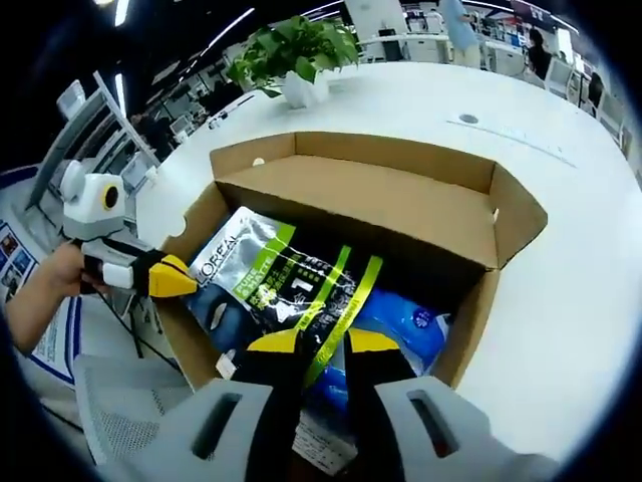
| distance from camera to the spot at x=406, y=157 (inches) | 8.8 |
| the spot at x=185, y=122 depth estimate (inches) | 146.7 |
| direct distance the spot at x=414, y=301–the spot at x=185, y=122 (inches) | 223.0 |
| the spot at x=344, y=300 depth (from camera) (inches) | 5.1 |
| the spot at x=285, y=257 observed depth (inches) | 6.3 |
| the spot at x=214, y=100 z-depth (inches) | 86.5 |
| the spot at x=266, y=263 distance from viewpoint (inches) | 6.4 |
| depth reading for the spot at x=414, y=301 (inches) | 5.1 |
